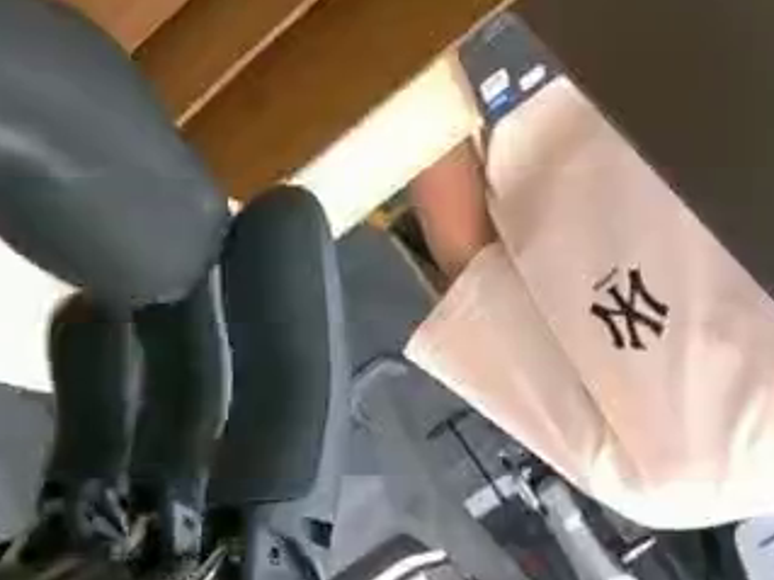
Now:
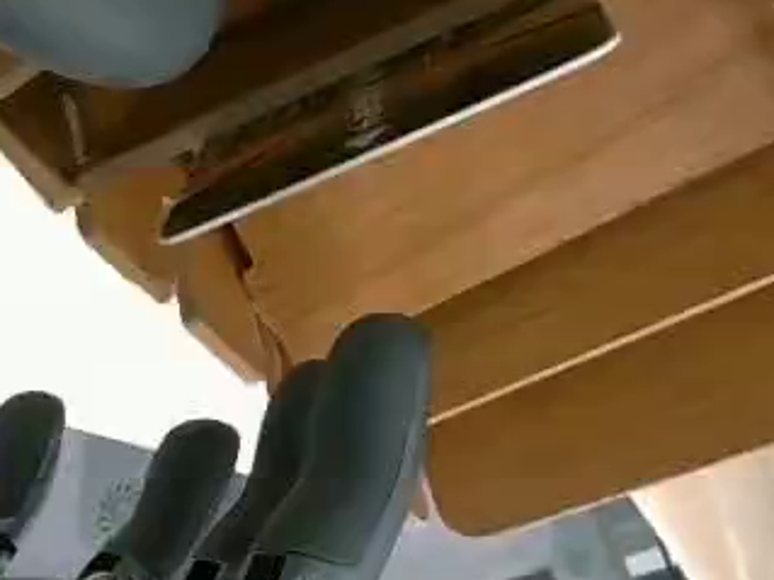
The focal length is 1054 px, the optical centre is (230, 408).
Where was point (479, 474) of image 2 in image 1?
[247, 153]
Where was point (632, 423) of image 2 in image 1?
[341, 77]
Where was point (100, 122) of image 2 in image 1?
out of view
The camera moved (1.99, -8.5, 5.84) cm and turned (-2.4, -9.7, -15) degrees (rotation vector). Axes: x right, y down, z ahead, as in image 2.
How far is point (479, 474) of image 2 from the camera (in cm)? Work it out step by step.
Match in image 1: (247, 153)
Lens distortion: small
With the camera's turn undone = (247, 153) rotated by (2.4, 9.7, 15) degrees = (501, 137)
Disparity in y = 137 - 474 = -337 px
Pixels from centre = 137 - 408 = -271 px
Depth = (focal length * move down - pixels from centre * move ahead) / disparity = (1054 * (-8.5) - (-271) * 5.84) / (-337) = (-8959 - (-1582.64)) / (-337) = -7376.36 / (-337) = 21.9 cm
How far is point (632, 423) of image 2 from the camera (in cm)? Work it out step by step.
Match in image 1: (341, 77)
Lens distortion: small
With the camera's turn undone = (341, 77) rotated by (2.4, 9.7, 15) degrees = (621, 80)
Disparity in y = 80 - 423 = -343 px
Pixels from centre = 80 - 408 = -328 px
Depth = (focal length * move down - pixels from centre * move ahead) / disparity = (1054 * (-8.5) - (-328) * 5.84) / (-343) = (-8959 - (-1915.52)) / (-343) = -7043.48 / (-343) = 20.5 cm
